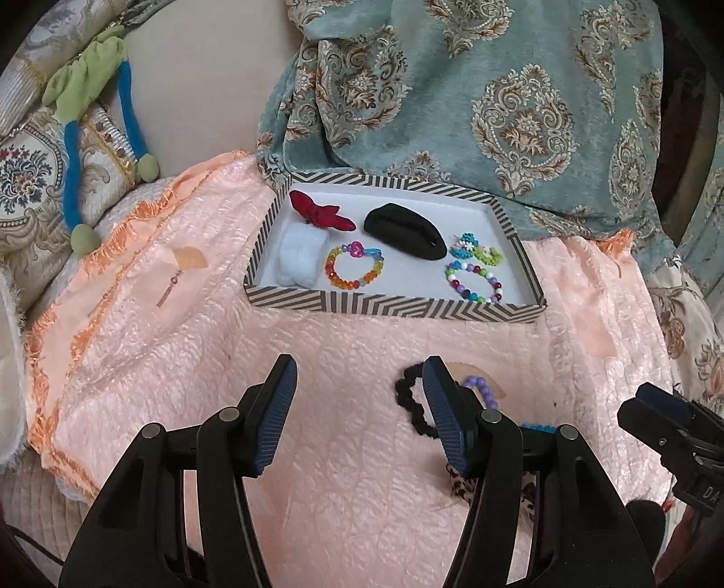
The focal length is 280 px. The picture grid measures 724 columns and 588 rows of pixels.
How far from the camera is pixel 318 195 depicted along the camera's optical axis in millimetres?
408

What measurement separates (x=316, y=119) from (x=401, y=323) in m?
0.362

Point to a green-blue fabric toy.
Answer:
(88, 78)

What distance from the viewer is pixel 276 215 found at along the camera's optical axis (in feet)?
1.135

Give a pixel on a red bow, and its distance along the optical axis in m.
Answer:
(324, 216), 0.298 m

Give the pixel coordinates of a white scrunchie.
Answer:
(300, 259)

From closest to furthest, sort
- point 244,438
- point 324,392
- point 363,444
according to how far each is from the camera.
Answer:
point 244,438, point 363,444, point 324,392

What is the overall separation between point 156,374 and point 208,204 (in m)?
0.292

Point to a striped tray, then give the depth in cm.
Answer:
(394, 308), 27.0 cm

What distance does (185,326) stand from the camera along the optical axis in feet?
0.733

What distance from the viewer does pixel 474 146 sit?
0.394 meters

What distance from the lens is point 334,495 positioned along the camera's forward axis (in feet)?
0.556

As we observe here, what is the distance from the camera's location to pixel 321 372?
23.7 centimetres

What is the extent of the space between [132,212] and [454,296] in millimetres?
515

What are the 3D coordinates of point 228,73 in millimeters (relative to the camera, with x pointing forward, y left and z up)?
(385, 263, 453)

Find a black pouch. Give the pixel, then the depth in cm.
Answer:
[405,231], 32.8 cm

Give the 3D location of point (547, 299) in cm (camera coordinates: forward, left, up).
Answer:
(29.7, -24.0, -0.4)

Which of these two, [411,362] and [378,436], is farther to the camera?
[411,362]

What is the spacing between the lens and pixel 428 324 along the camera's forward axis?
281 mm

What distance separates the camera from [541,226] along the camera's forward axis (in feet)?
1.290

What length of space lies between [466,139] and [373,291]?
0.320m

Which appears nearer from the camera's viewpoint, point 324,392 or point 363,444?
point 363,444
